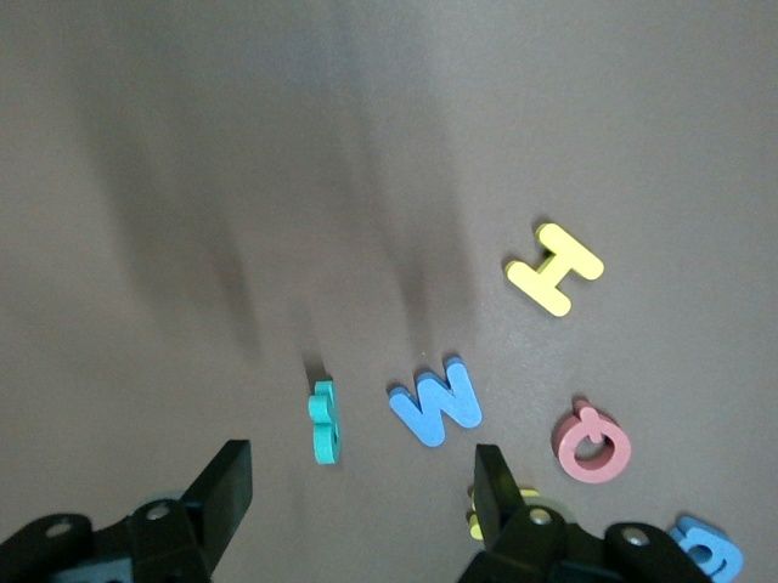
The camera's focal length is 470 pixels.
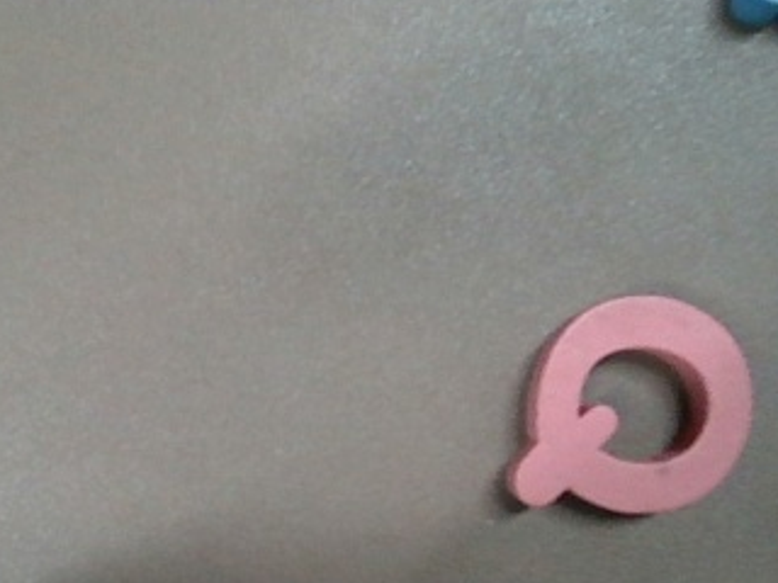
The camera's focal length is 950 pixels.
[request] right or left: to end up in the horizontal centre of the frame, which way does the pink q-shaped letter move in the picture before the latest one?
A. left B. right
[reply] A. left
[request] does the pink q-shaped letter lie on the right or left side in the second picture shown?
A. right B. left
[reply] A. right
